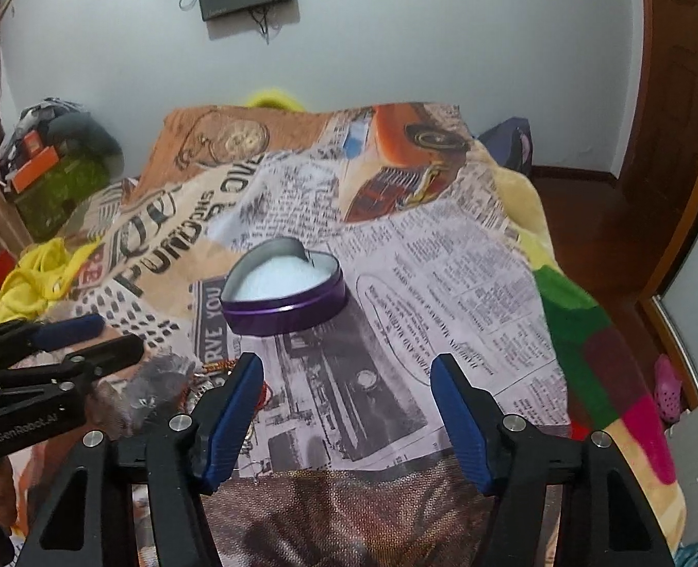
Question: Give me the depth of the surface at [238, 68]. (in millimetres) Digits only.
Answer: 1134

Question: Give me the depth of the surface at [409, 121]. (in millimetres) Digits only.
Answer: 666

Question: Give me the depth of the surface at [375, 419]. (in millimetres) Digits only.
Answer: 175

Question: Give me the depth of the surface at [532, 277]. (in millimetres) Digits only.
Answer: 266

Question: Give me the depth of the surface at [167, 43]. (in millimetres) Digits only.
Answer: 975

